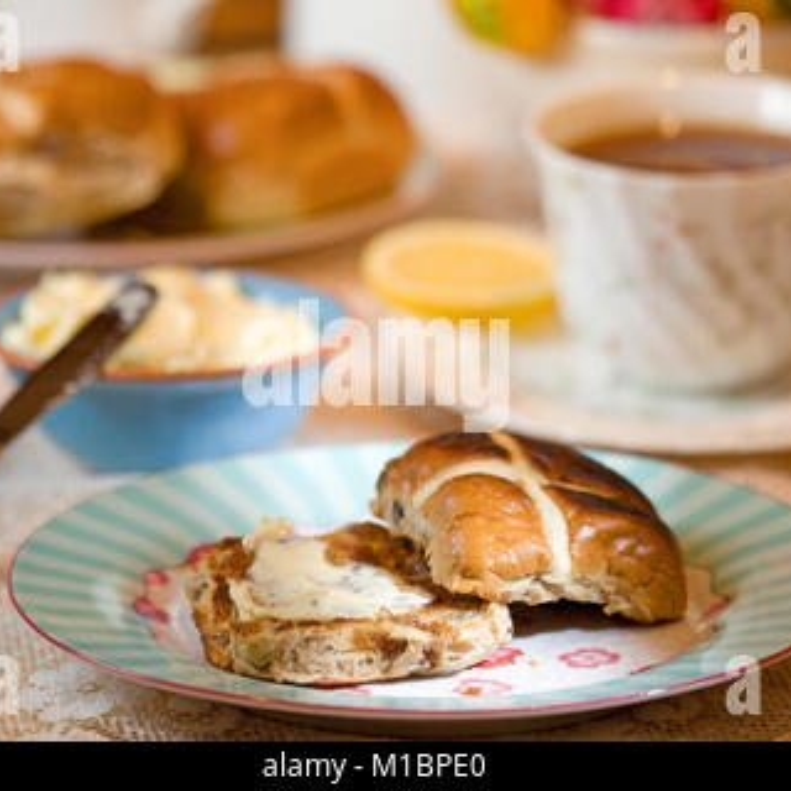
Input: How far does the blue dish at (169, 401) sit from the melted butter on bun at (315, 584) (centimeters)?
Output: 11.9cm.
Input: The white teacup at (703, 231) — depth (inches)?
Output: 25.9in.
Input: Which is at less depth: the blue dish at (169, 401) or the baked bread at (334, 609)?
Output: The baked bread.
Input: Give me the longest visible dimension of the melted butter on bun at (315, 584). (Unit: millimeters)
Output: 45mm.
